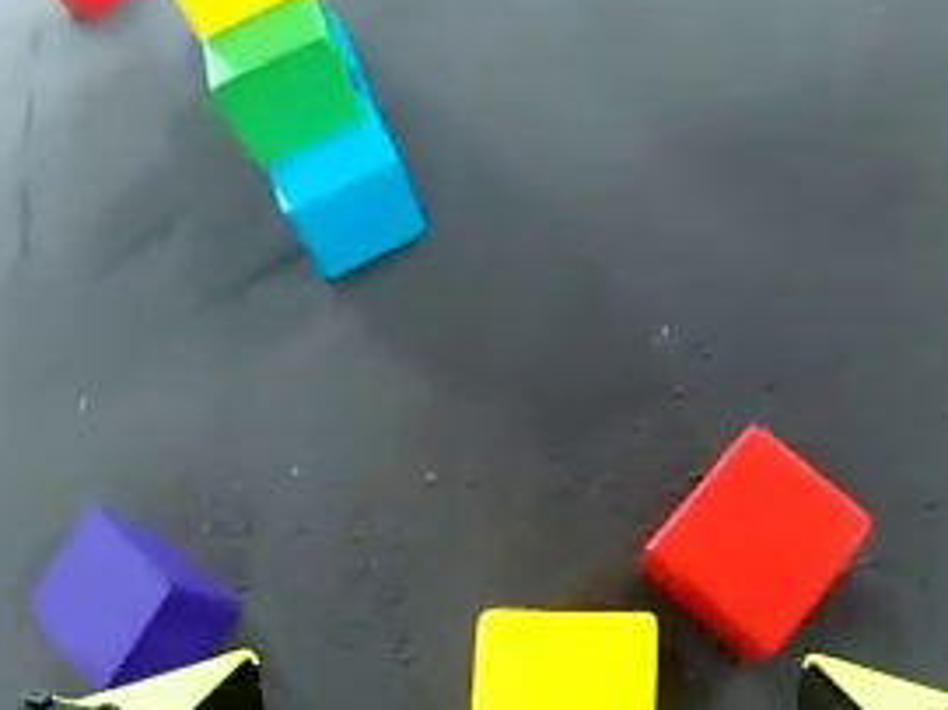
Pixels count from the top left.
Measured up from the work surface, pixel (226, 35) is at 6 cm.
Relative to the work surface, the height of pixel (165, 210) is 0 cm.
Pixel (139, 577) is 3 cm above the work surface.
